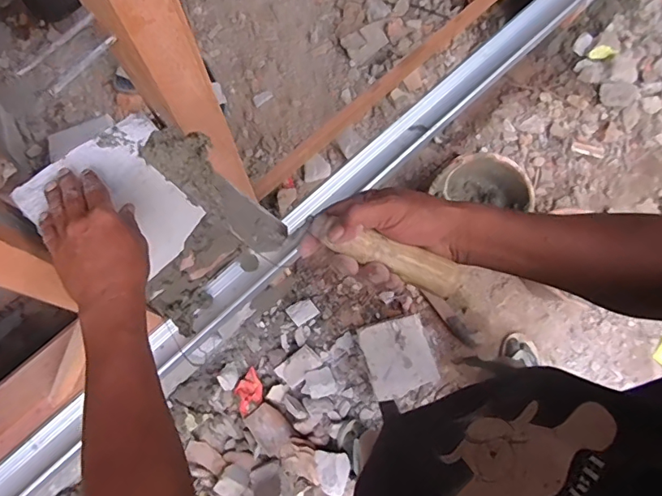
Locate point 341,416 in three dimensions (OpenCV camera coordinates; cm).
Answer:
(2.7, 44.6, 127.8)

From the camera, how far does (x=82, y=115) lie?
1.503 meters

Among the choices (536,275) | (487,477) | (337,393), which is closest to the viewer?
(487,477)

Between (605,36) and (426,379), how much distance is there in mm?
1210

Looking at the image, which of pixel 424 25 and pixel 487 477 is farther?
pixel 424 25

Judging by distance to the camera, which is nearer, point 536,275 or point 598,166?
point 536,275

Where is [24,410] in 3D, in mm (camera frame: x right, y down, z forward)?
(-503, 267, 793)

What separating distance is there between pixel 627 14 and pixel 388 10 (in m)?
0.766

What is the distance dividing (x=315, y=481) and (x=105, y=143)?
1012mm

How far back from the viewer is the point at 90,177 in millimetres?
505

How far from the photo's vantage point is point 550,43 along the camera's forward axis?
1538 mm

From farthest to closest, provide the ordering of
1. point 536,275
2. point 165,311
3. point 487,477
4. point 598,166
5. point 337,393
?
point 598,166 → point 337,393 → point 165,311 → point 536,275 → point 487,477

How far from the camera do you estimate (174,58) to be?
1.412 feet

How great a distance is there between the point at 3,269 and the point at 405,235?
0.382 m

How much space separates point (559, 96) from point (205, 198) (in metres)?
1.444

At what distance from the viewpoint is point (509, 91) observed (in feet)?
5.074

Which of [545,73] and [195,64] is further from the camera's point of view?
[545,73]

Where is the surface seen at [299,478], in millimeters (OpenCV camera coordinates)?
(-81, 599, 1253)

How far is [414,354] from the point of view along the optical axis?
4.113 feet

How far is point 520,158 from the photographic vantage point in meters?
1.469

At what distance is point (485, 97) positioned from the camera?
1555 millimetres

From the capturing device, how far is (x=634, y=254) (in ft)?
1.313

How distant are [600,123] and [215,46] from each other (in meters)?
1.248
